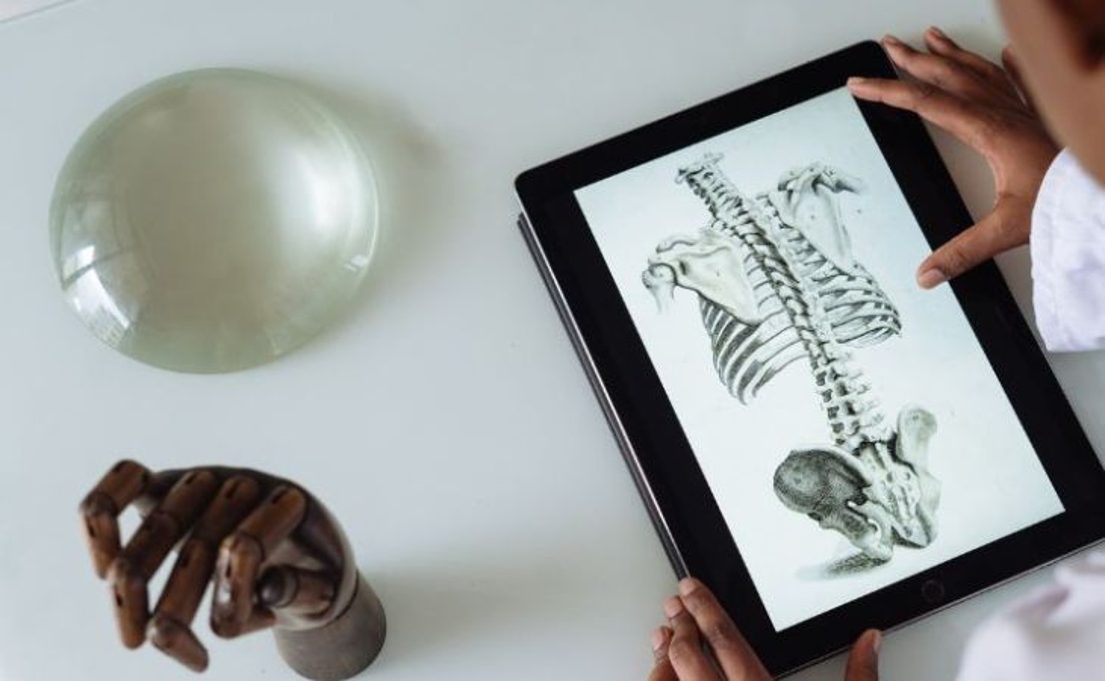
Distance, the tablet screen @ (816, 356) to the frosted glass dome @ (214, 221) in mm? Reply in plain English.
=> Straight-line distance, the tablet screen @ (816, 356) to the frosted glass dome @ (214, 221): 330 mm.
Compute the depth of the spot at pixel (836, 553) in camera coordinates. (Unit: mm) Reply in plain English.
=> The distance between the lens and the spot at pixel (836, 553) is 957 mm.
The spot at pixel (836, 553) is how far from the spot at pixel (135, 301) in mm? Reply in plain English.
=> As the crow flies, the spot at pixel (135, 301) to the spot at pixel (836, 553) is 391 mm.
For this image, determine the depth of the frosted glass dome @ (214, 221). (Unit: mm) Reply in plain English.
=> The frosted glass dome @ (214, 221) has a depth from the camera of 951 mm.
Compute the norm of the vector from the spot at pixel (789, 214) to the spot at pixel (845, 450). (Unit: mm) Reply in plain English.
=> Between the spot at pixel (789, 214) and the spot at pixel (845, 450), the distance is 134 mm.
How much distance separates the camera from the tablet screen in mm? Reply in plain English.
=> The depth of the tablet screen is 981 mm.
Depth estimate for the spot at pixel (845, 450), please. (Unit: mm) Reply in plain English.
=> The z-distance from the camera to the spot at pixel (845, 450) is 970 mm.
